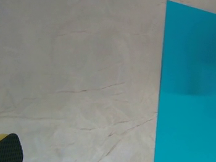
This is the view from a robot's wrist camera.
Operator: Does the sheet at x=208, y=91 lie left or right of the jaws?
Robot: right
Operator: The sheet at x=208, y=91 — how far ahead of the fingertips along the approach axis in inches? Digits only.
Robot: 4.5
